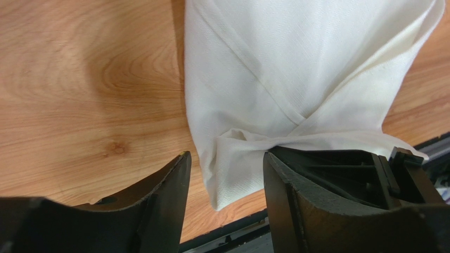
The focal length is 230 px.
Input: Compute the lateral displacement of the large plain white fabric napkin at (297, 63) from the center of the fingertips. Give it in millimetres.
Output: 57 mm to the right.
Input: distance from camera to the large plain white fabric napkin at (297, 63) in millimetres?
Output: Around 188 mm.
